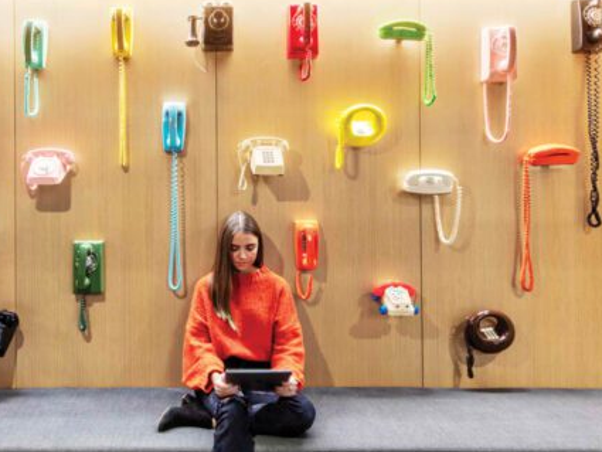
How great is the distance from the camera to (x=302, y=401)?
2643 millimetres

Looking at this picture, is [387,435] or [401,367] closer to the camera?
[387,435]

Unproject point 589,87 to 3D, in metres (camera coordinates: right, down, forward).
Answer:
(1.36, -0.68, 3.40)

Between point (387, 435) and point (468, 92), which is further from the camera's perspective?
point (468, 92)

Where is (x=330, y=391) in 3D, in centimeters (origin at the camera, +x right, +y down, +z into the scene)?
(12, 76, 318)

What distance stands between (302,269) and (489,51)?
4.43ft

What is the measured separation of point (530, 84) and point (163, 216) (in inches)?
74.2

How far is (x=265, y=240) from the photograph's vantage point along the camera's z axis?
10.5 ft

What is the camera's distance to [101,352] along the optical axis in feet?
10.3

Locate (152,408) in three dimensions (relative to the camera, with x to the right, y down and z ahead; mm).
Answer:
(-653, 783, 2853)

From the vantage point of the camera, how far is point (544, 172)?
338 centimetres

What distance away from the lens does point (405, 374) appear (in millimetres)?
3319

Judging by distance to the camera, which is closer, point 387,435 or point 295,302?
point 387,435

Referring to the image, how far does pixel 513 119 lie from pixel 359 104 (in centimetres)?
75

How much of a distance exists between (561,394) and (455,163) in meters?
1.17

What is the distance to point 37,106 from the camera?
3.06m

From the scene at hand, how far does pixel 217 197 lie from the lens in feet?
10.4

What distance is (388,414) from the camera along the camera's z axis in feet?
9.47

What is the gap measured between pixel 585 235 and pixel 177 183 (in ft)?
6.45

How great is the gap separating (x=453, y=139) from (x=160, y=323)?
1.67 meters

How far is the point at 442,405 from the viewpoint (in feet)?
9.98
